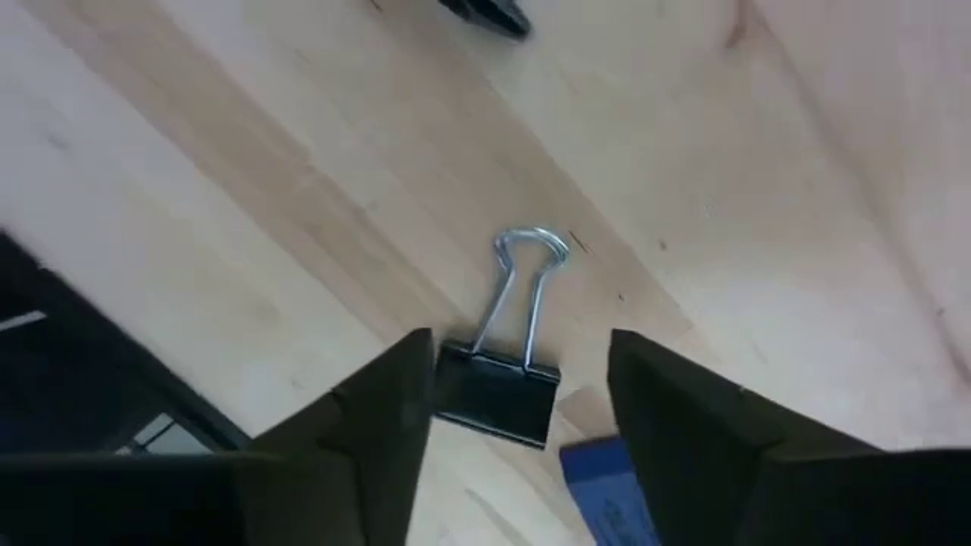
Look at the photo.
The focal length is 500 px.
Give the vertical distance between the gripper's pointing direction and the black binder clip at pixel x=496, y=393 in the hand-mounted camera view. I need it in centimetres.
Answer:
down 2
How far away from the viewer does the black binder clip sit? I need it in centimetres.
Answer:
13
